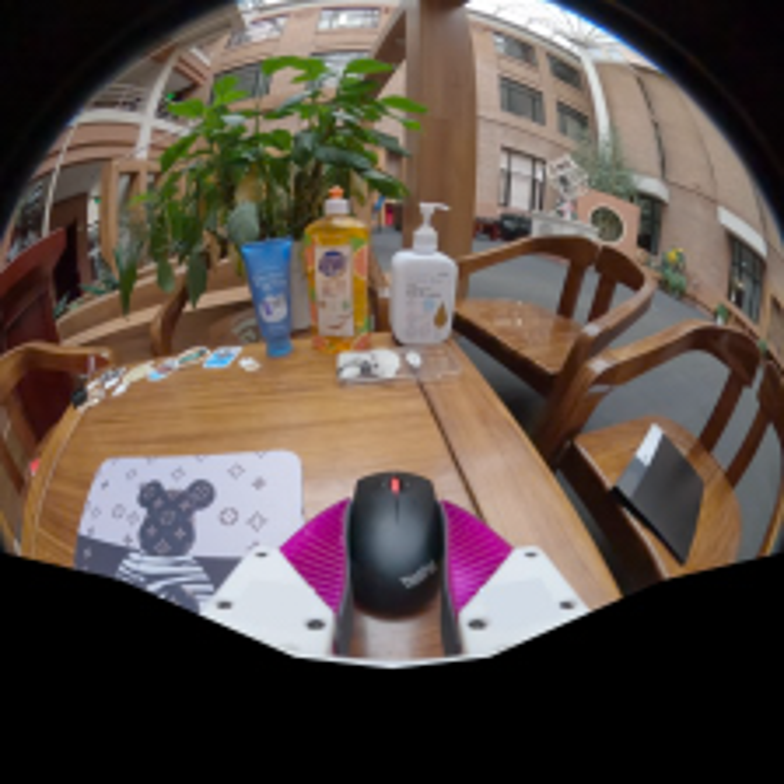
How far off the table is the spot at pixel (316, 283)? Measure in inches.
4.0
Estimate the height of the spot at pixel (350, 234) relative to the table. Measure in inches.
6.4
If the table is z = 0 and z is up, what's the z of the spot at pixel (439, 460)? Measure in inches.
0.0
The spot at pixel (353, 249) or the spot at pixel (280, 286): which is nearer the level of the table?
spot at pixel (280, 286)
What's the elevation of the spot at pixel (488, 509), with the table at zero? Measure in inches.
0.0
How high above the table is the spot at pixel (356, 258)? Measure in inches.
5.2
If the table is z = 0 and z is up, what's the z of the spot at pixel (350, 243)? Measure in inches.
5.9
